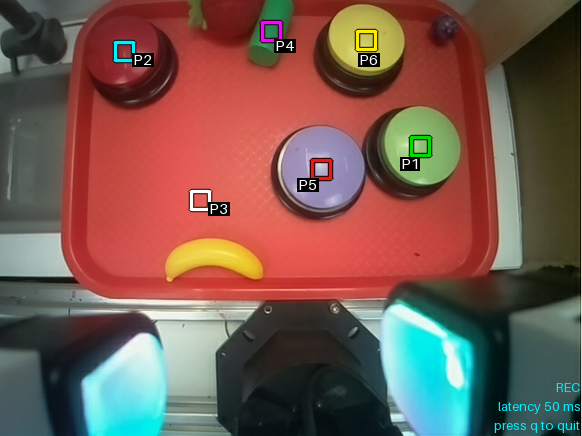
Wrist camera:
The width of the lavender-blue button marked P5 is 7.6 cm.
